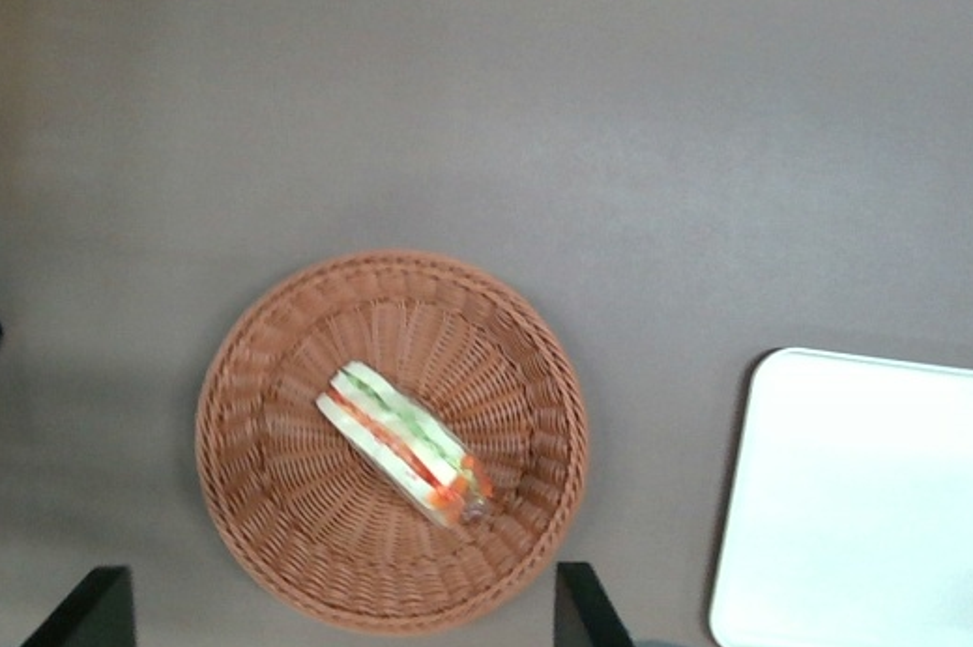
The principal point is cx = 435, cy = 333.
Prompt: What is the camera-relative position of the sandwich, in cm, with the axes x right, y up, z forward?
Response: -2.4, -7.7, 50.2

